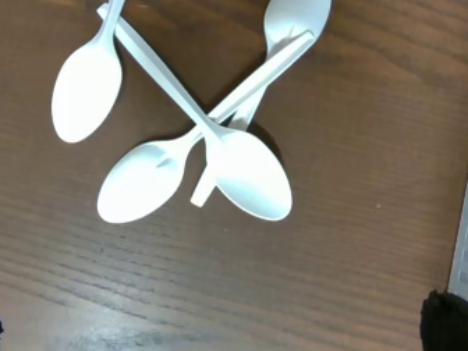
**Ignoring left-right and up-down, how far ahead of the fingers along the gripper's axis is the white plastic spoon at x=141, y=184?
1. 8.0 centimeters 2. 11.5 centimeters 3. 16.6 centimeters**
3

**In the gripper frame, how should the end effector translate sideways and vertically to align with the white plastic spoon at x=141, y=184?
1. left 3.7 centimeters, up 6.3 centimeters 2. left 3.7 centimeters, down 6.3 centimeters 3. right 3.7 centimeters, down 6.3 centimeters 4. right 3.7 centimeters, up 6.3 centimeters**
2

